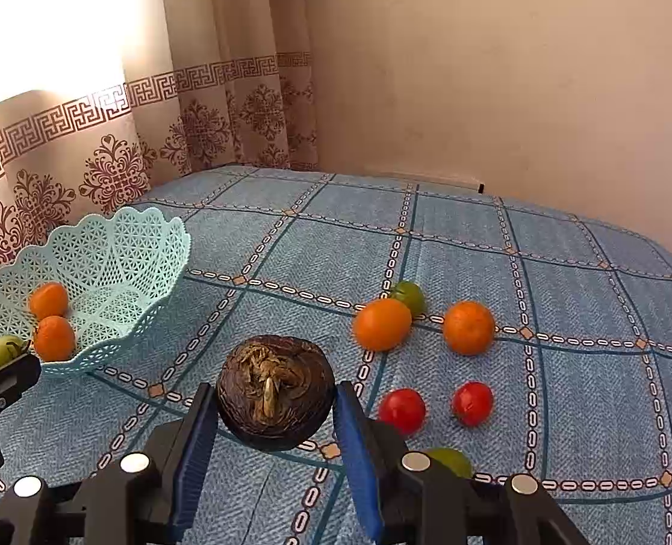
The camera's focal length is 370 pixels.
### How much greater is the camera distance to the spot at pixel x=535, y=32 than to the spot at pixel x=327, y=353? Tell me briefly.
578 millimeters.

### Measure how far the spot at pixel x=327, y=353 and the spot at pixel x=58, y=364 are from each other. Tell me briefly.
Roughly 184 millimeters in a straight line.

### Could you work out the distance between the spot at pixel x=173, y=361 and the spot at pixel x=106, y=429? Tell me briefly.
Approximately 73 millimeters.

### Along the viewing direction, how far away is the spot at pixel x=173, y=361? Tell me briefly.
Close to 248 millimeters.

